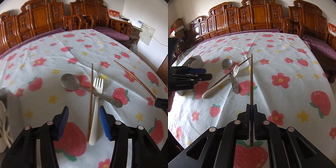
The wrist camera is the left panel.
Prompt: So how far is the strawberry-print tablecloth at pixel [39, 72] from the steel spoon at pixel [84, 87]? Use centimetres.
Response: 15.5

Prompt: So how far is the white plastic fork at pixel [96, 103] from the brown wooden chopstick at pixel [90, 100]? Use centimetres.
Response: 1.5

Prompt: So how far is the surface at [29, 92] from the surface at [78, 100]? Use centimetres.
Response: 13.7

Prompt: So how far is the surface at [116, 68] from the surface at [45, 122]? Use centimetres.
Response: 26.1

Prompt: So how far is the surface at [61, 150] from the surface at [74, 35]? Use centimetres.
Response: 53.2

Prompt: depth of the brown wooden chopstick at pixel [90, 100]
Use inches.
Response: 6.9

